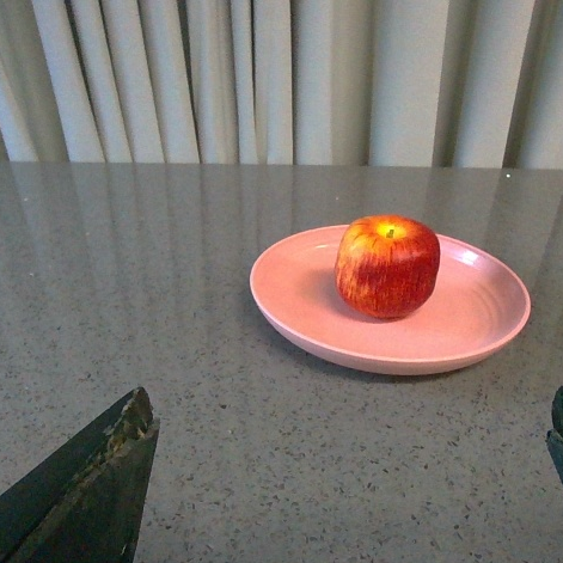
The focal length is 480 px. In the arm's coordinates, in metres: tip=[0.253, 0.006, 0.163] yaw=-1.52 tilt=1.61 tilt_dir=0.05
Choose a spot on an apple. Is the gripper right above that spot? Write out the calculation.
Apple: at (387, 265)
Spot straight below the gripper: below the image
Offset right in the image ≈ 0.048 m
Offset up in the image ≈ 0.193 m
Image right, in the arm's axes = (cos(yaw), sin(yaw)) = (cos(-1.52), sin(-1.52)) = (0.051, -0.999)
Image up, in the arm's axes = (-sin(yaw), cos(yaw)) = (0.999, 0.051)
Move = offset right × image right + offset up × image up = 0.048 × (0.051, -0.999) + 0.193 × (0.999, 0.051) = (0.195, -0.038) m
Goal = tip + move = (0.253, 0.006) + (0.195, -0.038) = (0.448, -0.032) m
Distance to move = √(0.195² + (-0.038)²) = 0.199 m
Lined up (within 0.02 m)? 0.199 ≥ 0.02, so no
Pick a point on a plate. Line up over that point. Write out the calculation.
Plate: at (482, 323)
Spot straight below the gripper: below the image
Offset right in the image ≈ 0.120 m
Offset up in the image ≈ 0.202 m
Image right, in the arm's axes = (cos(yaw), sin(yaw)) = (cos(-1.52), sin(-1.52)) = (0.051, -0.999)
Image up, in the arm's axes = (-sin(yaw), cos(yaw)) = (0.999, 0.051)
Move = offset right × image right + offset up × image up = 0.120 × (0.051, -0.999) + 0.202 × (0.999, 0.051) = (0.208, -0.110) m
Goal = tip + move = (0.253, 0.006) + (0.208, -0.110) = (0.461, -0.104) m
Distance to move = √(0.208² + (-0.110)²) = 0.235 m
Lined up before the move (within 0.02 m)? 0.235 ≥ 0.02, so no
